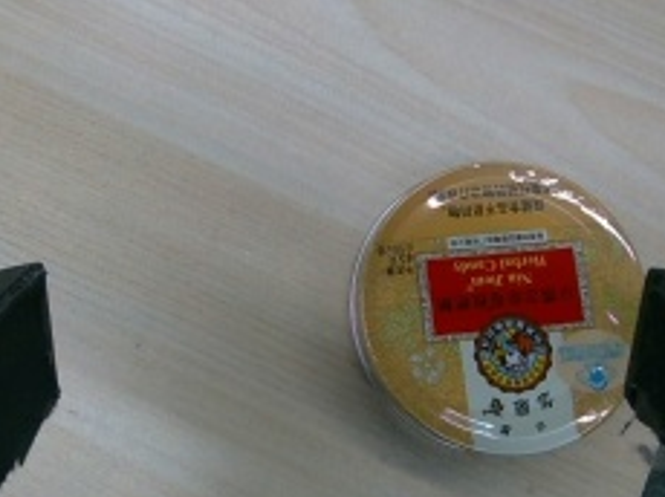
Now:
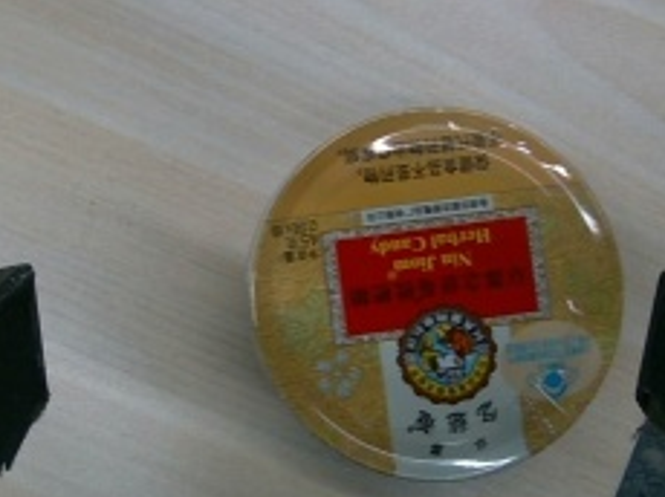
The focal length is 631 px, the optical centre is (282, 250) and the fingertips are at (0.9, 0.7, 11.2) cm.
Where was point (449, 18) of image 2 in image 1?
[503, 98]
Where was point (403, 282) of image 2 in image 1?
[478, 294]
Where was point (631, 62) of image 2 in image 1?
[645, 137]
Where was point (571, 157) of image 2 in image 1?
[606, 204]
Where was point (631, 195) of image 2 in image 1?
[650, 240]
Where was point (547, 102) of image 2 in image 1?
[581, 165]
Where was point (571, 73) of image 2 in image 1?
[598, 144]
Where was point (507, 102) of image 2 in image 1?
[549, 163]
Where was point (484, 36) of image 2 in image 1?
[530, 112]
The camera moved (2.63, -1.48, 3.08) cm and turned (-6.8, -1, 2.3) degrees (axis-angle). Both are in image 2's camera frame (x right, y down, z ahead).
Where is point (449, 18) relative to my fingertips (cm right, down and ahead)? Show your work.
In image 1: (503, 98)
Lens distortion: small
Without the rotation = (503, 98) rotated by (6.8, 1, -2.3) degrees = (516, 5)
Disparity in x = 516 - 449 = 67 px
Pixels from centre = 516 - 282 = 234 px
Depth = (focal length * move right - pixels from centre * move ahead) / disparity = (631 * 2.63 - 234 * 3.08) / 67 = (1659.53 - 720.72) / 67 = 938.81 / 67 = 14.0 cm
Right of the camera = (x - centre x) * depth / focal length = (449 - 282) * 14.0 / 631 = 3.7 cm
Down from the camera = (y - centre y) * depth / focal length = (18 - 250) * 14.0 / 631 = -5.1 cm
Offset = (right, down, depth) - fingertips = (3.7, -5.1, 14.0) - (0.9, 0.7, 11.2) = (2.8, -5.8, 2.8) cm
Between the fingers? no
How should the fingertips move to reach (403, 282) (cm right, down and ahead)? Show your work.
In image 1: (478, 294)
Lens distortion: small
Without the rotation = (478, 294) rotated by (6.8, 1, -2.3) degrees = (490, 211)
Disparity in x = 490 - 403 = 87 px
Pixels from centre = 490 - 282 = 208 px
Depth = (focal length * move right - pixels from centre * move ahead) / disparity = (631 * 2.63 - 208 * 3.08) / 87 = (1659.53 - 640.64) / 87 = 1018.89 / 87 = 11.7 cm
Right of the camera = (x - centre x) * depth / focal length = (403 - 282) * 11.7 / 631 = 2.2 cm
Down from the camera = (y - centre y) * depth / focal length = (282 - 250) * 11.7 / 631 = 0.6 cm
Offset = (right, down, depth) - fingertips = (2.2, 0.6, 11.7) - (0.9, 0.7, 11.2) = (1.3, -0.1, 0.5) cm
Between the fingers? yes
